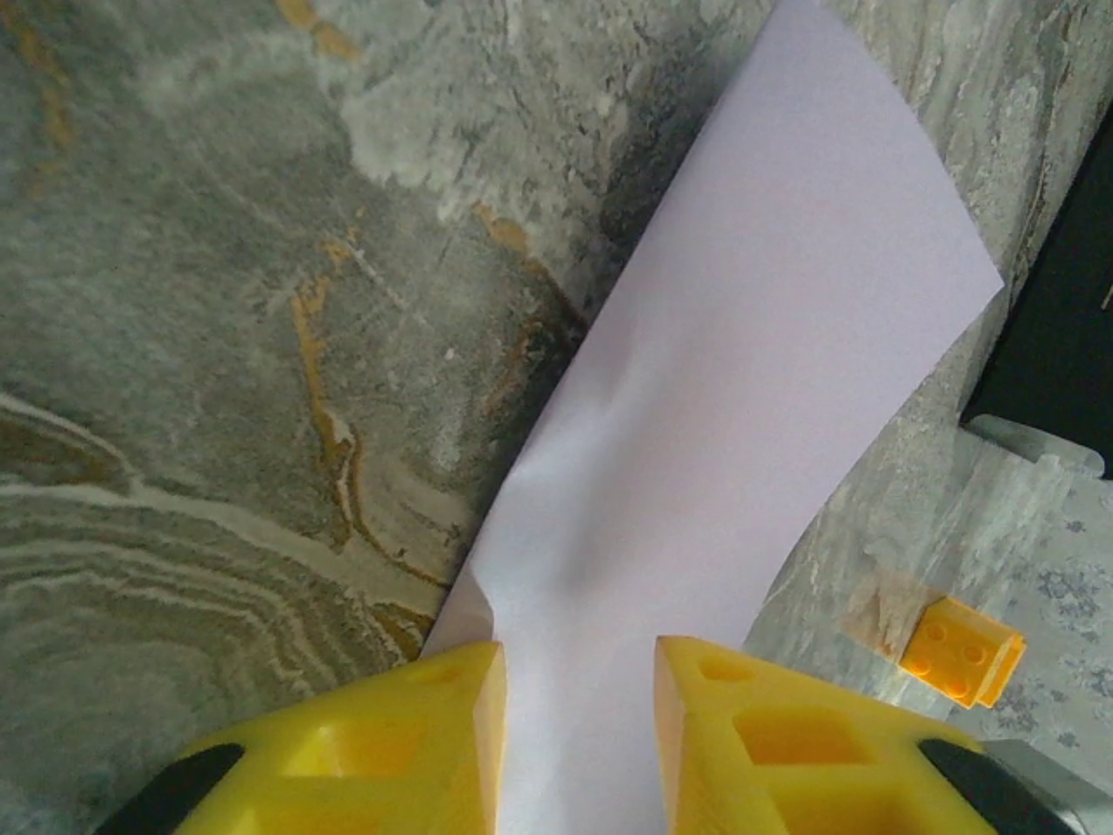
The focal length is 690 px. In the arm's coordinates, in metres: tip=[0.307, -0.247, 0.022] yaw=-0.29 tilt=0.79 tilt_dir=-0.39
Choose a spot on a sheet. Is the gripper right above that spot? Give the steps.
Sheet: at (731, 437)
Spot straight below the gripper: (540, 647)
Offset right in the image ~ 0.039 m
Offset up in the image ~ 0.019 m
Image right, in the arm's axes = (cos(yaw), sin(yaw)) = (cos(-0.29), sin(-0.29)) = (0.958, -0.286)
Image up, in the arm's axes = (-sin(yaw), cos(yaw)) = (0.286, 0.958)
Move = offset right * image right + offset up * image up = 0.039 * (0.958, -0.286) + 0.019 * (0.286, 0.958) = (0.043, 0.007) m
New position = tip + move = (0.307, -0.247) + (0.043, 0.007) = (0.350, -0.240) m
Distance to move = sqrt(0.043**2 + 0.007**2) = 0.044 m
Lined up (within 0.02 m)? 0.044 >= 0.02, so no
